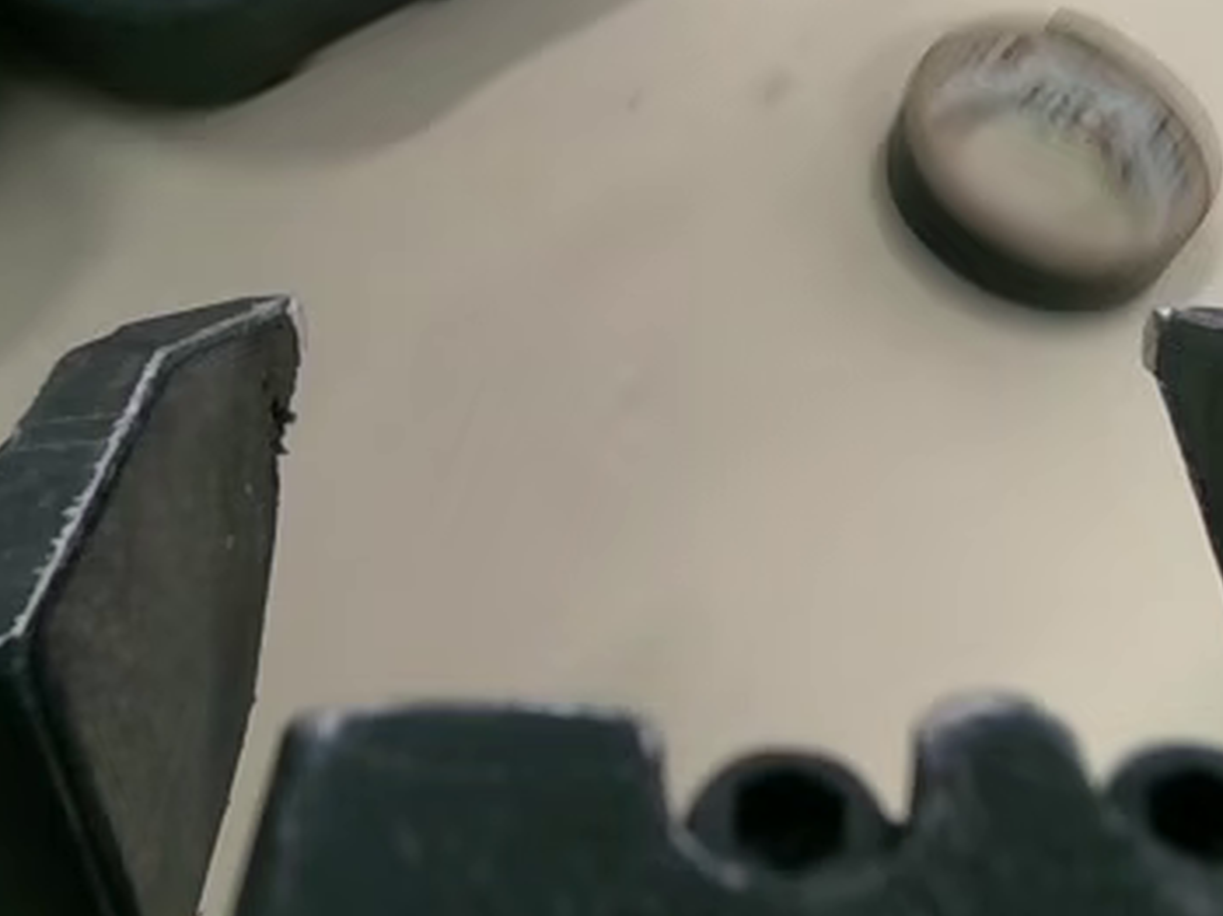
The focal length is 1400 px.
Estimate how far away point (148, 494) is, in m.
0.071
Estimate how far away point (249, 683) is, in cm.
8.6
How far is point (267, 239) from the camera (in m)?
0.197
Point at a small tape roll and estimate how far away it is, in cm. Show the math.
Position in the image: (1053, 162)
Endpoints: (925, 61), (1170, 258)
Apparent span = √((1170 − 925)² + (258 − 61)²) = 314 px
Physical span ≈ 5.1 cm
Depth = focal length × physical span / apparent span = 1400 × 5.1 / 314 = 22.7 cm
